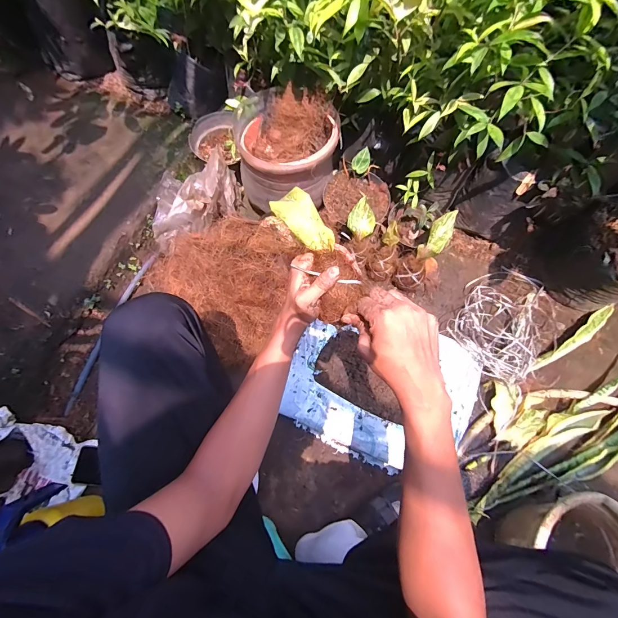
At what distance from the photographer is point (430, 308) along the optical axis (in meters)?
0.853

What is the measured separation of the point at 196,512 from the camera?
338 millimetres

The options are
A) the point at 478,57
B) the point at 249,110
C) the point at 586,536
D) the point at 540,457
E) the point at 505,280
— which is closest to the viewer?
the point at 478,57

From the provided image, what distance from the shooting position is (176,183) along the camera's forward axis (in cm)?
89.6

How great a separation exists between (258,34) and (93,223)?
0.625 m

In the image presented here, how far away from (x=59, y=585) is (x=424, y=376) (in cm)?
32.6

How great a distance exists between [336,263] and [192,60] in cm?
86.6

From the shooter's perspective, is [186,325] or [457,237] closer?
[186,325]

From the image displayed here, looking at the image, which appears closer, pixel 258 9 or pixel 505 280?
pixel 258 9

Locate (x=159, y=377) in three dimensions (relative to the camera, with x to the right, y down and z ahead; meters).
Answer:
(-0.181, 0.083, 0.383)

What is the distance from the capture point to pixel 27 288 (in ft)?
2.551

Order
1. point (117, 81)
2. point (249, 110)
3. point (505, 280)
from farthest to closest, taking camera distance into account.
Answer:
point (117, 81) > point (505, 280) > point (249, 110)

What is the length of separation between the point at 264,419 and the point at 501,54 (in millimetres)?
676

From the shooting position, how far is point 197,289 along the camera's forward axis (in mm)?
714

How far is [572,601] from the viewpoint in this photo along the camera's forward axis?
12.17 inches

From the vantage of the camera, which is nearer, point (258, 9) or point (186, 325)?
point (186, 325)

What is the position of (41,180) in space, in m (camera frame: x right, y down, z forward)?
(-0.753, -0.361, 0.891)

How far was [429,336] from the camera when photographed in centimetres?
34.1

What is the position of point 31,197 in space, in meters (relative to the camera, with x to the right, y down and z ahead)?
(-0.754, -0.302, 0.859)

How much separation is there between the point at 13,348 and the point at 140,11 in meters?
0.872

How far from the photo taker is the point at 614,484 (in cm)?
70.7

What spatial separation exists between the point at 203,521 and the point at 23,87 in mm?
1317

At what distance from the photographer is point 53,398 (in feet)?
2.597
